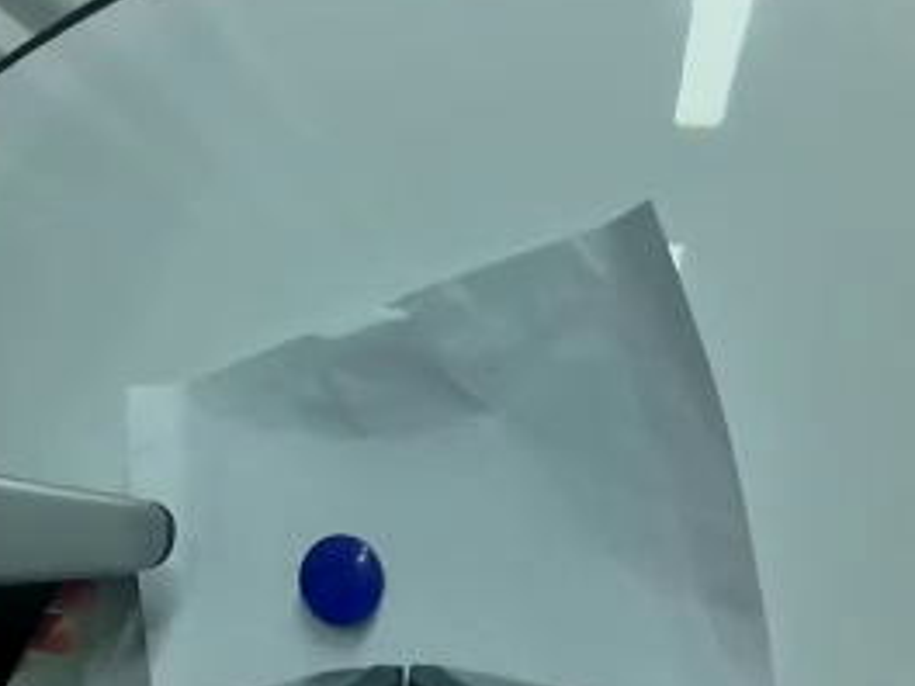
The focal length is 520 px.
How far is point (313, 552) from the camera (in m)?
0.17
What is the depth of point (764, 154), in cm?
15.4
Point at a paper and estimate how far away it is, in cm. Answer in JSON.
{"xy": [504, 441], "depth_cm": 16.2}
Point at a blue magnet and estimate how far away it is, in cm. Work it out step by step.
Pixel: (344, 580)
Edges: (341, 535), (341, 628)
Size in pixels = 628 − 535 = 93 px
Actual size ≈ 3.0 cm
Depth = focal length × actual size ÷ size in pixels = 520 × 3.0 ÷ 93 = 16.8 cm
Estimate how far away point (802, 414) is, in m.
0.14
